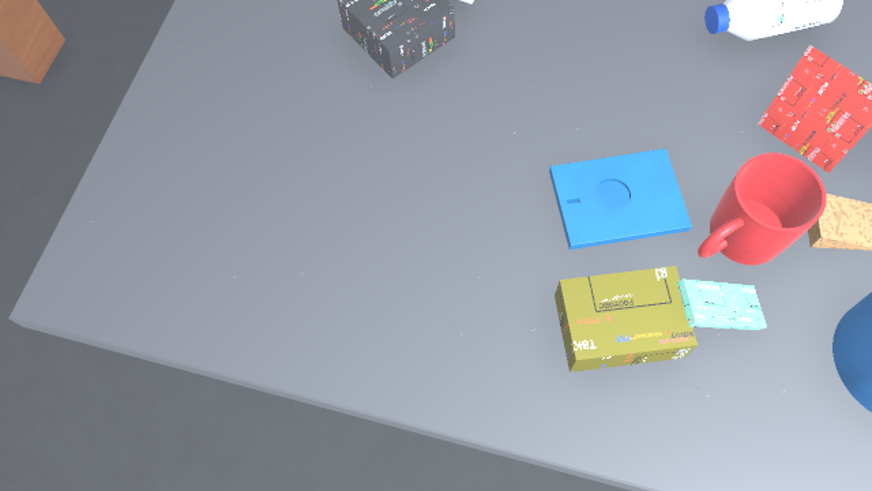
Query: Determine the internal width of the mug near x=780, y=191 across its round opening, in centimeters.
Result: 7.2
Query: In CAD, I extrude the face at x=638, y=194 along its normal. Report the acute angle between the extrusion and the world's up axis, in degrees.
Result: 1
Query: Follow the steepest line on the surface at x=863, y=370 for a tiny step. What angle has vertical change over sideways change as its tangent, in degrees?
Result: 88
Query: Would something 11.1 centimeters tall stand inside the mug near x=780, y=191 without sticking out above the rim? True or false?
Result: false
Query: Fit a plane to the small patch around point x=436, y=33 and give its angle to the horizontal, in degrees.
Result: 90
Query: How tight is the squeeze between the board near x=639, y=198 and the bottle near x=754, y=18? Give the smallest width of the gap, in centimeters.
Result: 15.1
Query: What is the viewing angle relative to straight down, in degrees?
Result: 24
